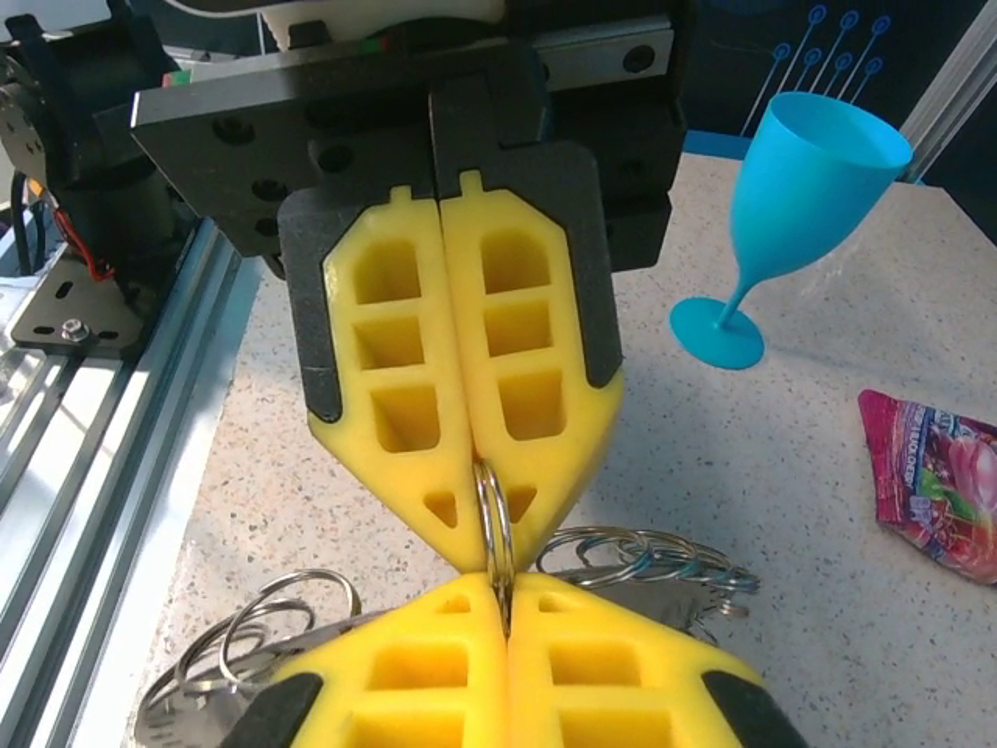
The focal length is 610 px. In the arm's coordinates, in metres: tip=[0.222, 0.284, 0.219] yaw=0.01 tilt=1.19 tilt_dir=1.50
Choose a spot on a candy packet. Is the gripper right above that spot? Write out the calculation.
Candy packet: at (932, 455)
Spot straight below the gripper: below the image
Gap right in the image ≈ 0.305 m
Gap up in the image ≈ 0.180 m
Image right, in the arm's axes = (cos(yaw), sin(yaw)) = (cos(0.01), sin(0.01)) = (1.000, 0.010)
Image up, in the arm's axes = (-sin(yaw), cos(yaw)) = (-0.010, 1.000)
Move = gap right · image right + gap up · image up = 0.305 · (1.000, 0.010) + 0.180 · (-0.010, 1.000) = (0.303, 0.183) m
Goal = tip + move = (0.222, 0.284) + (0.303, 0.183) = (0.525, 0.467) m
Distance to move = √(0.303² + 0.183²) = 0.354 m
Lined up (within 0.02 m)? 0.354 ≥ 0.02, so no
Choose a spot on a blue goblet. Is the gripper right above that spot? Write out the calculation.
Blue goblet: at (821, 162)
Spot straight below the gripper: below the image
Gap right in the image ≈ 0.178 m
Gap up in the image ≈ 0.260 m
Image right, in the arm's axes = (cos(yaw), sin(yaw)) = (cos(0.01), sin(0.01)) = (1.000, 0.010)
Image up, in the arm's axes = (-sin(yaw), cos(yaw)) = (-0.010, 1.000)
Move = gap right · image right + gap up · image up = 0.178 · (1.000, 0.010) + 0.260 · (-0.010, 1.000) = (0.175, 0.262) m
Goal = tip + move = (0.222, 0.284) + (0.175, 0.262) = (0.397, 0.546) m
Distance to move = √(0.175² + 0.262²) = 0.315 m
Lined up (within 0.02 m)? 0.315 ≥ 0.02, so no
